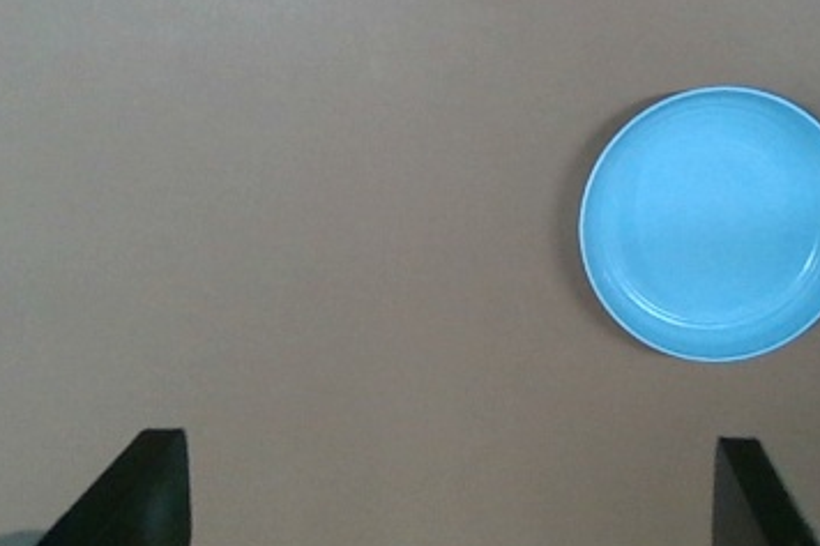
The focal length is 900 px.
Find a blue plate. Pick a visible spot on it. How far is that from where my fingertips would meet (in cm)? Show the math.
Where the fingertips would meet: pixel (453, 481), depth ≈ 16.4 cm
Blue plate: pixel (719, 220), depth ≈ 64.4 cm
Forward = object depth − fingertip depth = 64.4 − 16.4 = 48.0 cm
Right of the fingertips ≈ 16.2 cm
Down from the fingertips ≈ -0.7 cm
Distance = √(forward² + right² + down²) = √(48.0² + 16.2² + (-0.7)²) = 50.7 cm
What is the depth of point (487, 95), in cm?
63.8
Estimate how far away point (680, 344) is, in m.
0.646
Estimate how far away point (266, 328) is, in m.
0.662
